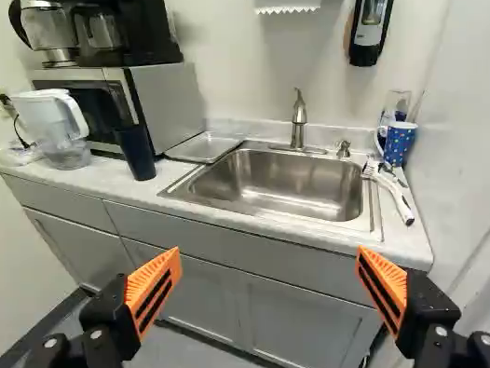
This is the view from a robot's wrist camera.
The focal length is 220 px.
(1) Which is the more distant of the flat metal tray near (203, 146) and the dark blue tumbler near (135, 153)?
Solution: flat metal tray
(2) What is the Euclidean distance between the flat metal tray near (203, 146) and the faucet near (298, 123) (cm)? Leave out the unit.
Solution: 40.9
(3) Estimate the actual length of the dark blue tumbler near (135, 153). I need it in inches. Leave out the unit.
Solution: 6.6
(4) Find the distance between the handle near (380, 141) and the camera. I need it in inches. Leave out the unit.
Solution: 32.0
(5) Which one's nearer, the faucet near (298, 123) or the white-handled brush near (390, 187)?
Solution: white-handled brush
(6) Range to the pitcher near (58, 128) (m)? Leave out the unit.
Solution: 0.696
